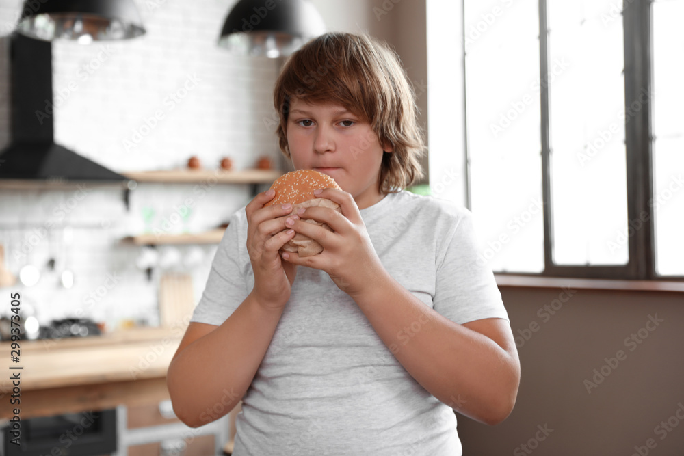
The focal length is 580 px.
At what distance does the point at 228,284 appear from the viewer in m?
1.05

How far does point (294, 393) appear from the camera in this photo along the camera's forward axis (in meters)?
0.92

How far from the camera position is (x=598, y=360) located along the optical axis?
7.68 feet

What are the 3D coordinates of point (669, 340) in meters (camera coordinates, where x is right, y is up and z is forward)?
(1.19, -0.41, 2.10)

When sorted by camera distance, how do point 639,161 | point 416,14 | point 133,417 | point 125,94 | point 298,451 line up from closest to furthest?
point 298,451 < point 639,161 < point 133,417 < point 416,14 < point 125,94

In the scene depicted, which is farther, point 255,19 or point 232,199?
point 232,199

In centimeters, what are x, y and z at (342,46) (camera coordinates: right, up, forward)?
(0, 32, 102)

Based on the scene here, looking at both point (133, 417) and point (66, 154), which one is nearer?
point (133, 417)

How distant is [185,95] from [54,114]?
102 cm

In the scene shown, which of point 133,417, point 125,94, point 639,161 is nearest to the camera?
point 639,161

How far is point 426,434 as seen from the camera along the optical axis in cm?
92

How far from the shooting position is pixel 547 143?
10.00ft

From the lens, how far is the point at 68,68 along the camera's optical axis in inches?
171

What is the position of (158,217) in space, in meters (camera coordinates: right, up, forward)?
(-1.47, 0.09, 4.61)

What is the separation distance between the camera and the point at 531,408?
267cm

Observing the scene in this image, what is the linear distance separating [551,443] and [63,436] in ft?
8.01

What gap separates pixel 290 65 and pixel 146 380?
228 centimetres

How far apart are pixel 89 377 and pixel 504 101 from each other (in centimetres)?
266

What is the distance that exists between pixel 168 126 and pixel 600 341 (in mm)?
3644

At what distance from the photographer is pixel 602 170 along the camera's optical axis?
9.21 ft

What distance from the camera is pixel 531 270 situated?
3238 mm

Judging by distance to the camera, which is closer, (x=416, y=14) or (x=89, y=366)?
(x=89, y=366)

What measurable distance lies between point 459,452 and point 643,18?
234 centimetres
